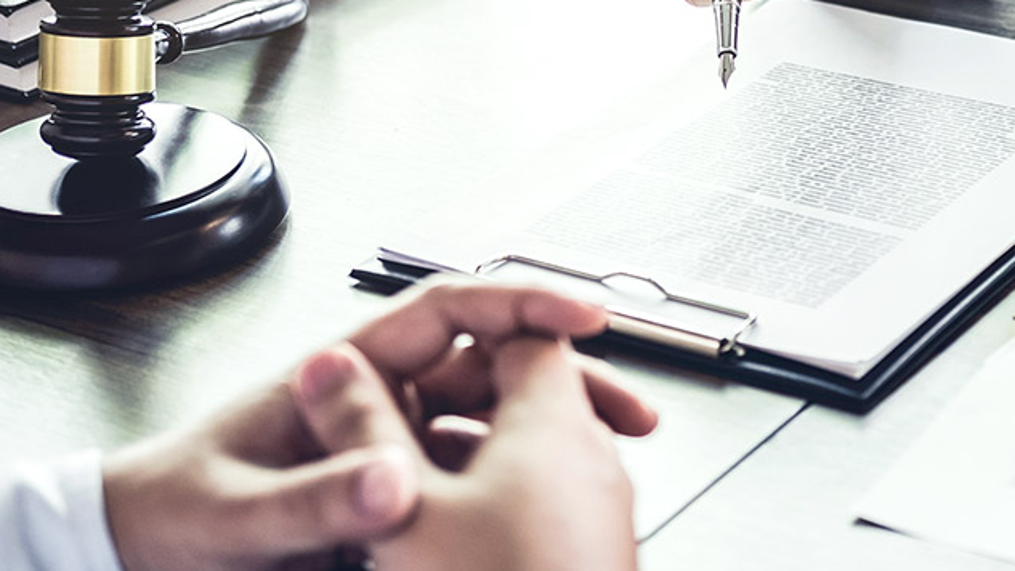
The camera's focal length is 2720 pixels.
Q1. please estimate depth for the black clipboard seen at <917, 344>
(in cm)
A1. 97.0

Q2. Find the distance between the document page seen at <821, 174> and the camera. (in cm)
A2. 108.0

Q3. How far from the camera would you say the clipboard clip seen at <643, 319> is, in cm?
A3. 98.3

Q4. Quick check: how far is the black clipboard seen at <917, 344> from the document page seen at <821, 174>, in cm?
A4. 12.9

